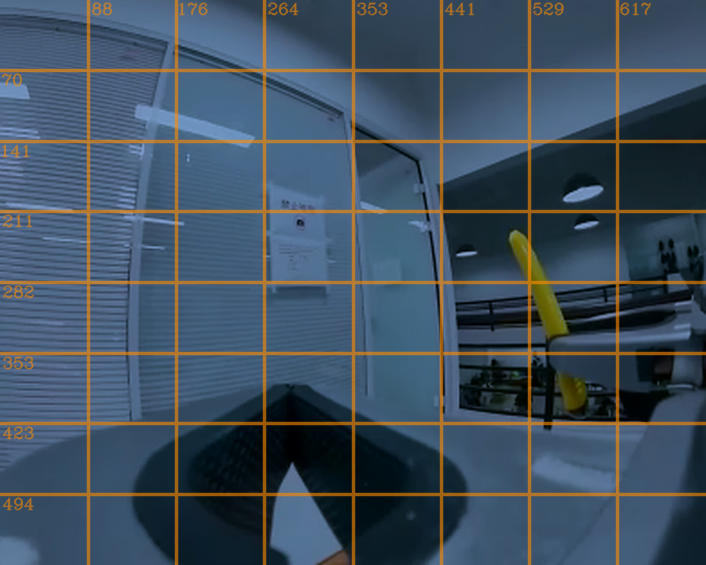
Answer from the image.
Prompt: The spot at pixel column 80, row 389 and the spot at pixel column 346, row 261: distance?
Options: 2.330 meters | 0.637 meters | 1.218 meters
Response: 1.218 meters

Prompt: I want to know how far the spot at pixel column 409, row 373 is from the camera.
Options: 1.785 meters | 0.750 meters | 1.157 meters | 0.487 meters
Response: 1.785 meters

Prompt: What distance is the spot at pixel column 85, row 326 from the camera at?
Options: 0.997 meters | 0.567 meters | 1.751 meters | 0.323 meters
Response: 0.567 meters

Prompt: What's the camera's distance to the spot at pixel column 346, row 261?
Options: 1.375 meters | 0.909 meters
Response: 1.375 meters

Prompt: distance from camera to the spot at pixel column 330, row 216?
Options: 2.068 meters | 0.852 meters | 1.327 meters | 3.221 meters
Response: 1.327 meters

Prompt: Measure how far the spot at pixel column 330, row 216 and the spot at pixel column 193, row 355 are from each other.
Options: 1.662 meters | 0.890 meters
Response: 0.890 meters

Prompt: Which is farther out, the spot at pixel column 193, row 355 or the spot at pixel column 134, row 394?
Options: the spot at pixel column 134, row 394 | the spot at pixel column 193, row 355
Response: the spot at pixel column 193, row 355

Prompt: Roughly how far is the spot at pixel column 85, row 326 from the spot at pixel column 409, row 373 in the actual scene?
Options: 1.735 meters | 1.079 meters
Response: 1.735 meters

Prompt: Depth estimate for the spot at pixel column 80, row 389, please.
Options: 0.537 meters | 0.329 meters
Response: 0.537 meters

